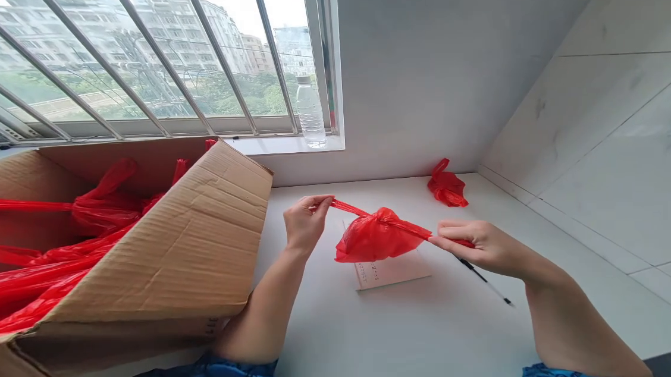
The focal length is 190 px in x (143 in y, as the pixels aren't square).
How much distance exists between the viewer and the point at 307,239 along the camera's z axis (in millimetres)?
302

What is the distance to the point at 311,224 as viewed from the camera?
0.311 meters

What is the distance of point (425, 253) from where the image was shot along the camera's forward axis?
0.394 m

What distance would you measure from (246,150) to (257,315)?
2.114ft

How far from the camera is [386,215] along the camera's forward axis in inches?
11.92

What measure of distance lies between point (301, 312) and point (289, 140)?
62.4cm

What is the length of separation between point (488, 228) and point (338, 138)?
53.7 centimetres

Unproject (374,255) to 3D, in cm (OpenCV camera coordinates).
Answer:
(7.0, 15.8, 33.1)

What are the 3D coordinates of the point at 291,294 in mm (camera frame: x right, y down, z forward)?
(-62, 206, 289)

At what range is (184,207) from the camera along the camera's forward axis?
0.280 meters

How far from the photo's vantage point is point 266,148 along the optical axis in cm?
71.1

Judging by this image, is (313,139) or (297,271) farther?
(313,139)

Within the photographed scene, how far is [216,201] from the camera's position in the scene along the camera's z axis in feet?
1.093

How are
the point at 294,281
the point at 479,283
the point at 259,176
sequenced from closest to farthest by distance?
the point at 294,281 → the point at 479,283 → the point at 259,176

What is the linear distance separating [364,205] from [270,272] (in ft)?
3.068

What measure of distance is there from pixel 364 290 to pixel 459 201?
0.362 m

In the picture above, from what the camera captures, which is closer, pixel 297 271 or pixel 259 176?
pixel 297 271

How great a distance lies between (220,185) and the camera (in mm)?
360

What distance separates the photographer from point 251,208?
0.380 m

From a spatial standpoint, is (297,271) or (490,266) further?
(297,271)

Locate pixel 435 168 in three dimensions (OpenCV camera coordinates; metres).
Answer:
(0.362, -0.094, 0.636)

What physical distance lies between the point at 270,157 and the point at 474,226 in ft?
2.321

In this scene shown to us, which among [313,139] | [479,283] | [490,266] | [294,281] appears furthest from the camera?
[313,139]
